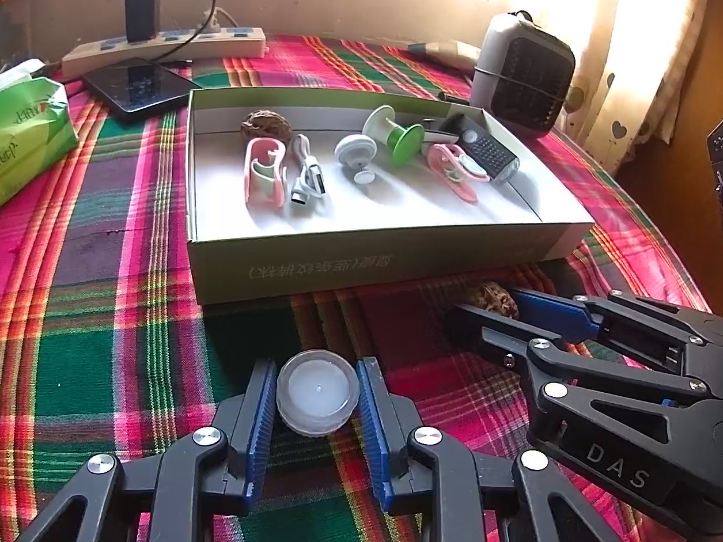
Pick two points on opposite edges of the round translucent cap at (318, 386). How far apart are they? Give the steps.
Real size ≈ 3.0 cm
Opposite edges: (318, 349), (318, 437)
Size in pixels = 437 − 349 = 88 px
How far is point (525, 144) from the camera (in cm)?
32.9
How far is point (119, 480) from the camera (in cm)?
6.1
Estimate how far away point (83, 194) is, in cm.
17.5
